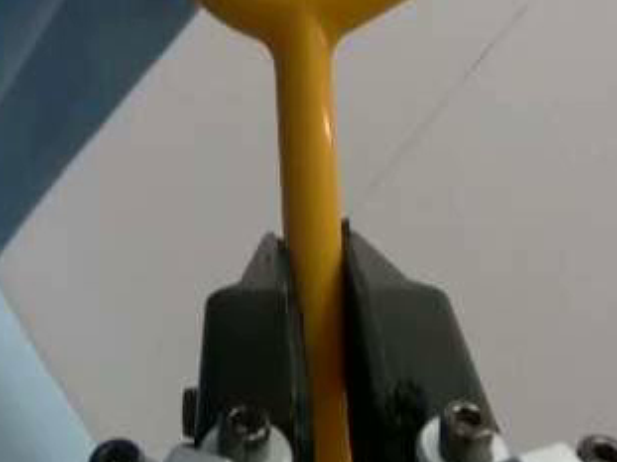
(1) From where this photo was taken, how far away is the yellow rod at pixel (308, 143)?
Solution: 12.9cm
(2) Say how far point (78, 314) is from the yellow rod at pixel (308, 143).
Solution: 55.8cm
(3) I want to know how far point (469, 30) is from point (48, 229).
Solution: 48.8cm
